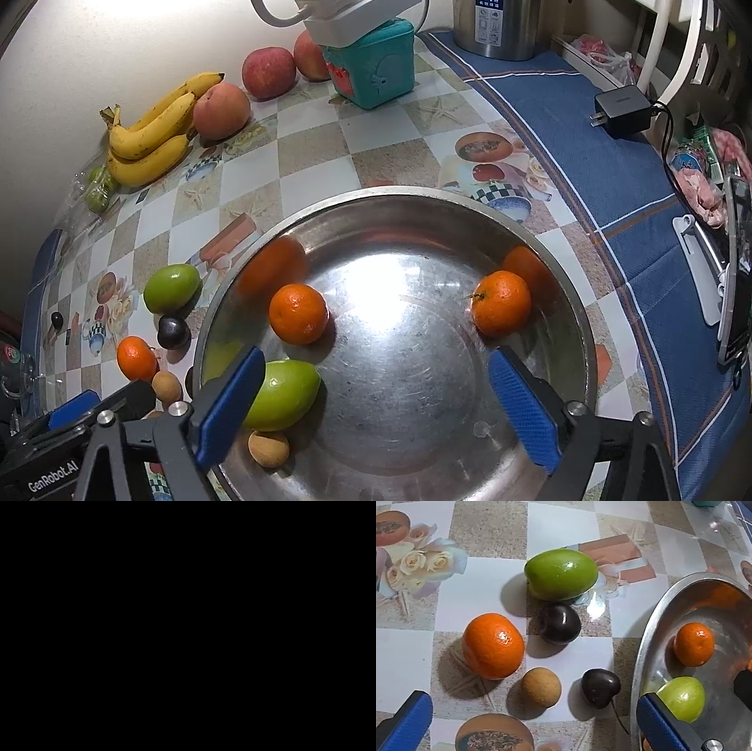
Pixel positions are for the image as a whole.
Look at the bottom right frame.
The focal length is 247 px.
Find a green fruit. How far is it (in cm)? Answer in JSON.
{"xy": [561, 574], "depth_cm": 15.8}
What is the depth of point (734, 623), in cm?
20.3
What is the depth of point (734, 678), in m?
0.19
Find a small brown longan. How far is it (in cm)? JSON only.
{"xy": [540, 686], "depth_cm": 14.6}
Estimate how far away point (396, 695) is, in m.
0.15
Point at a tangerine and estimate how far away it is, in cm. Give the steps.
Position in the image: (493, 645)
Endpoints: (470, 622), (513, 672)
Size in pixels = sqrt((513 - 470)**2 + (672 - 622)**2) = 66 px
True size ~ 3.9 cm
Distance = focal length * true size / size in pixels = 247 * 3.9 / 66 = 14.6 cm
